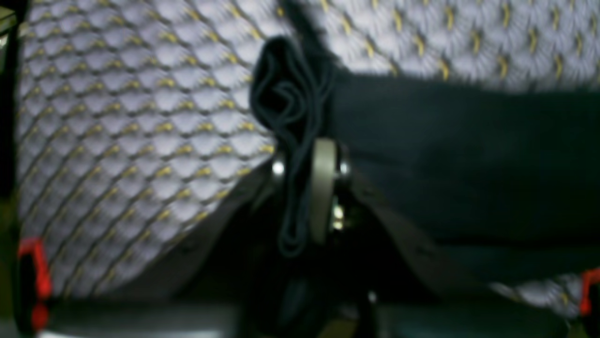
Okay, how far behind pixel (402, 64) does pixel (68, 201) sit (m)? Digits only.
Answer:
0.068
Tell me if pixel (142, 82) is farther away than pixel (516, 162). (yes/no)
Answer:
Yes
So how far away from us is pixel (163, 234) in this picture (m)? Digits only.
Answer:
0.220
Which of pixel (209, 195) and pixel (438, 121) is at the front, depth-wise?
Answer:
pixel (438, 121)
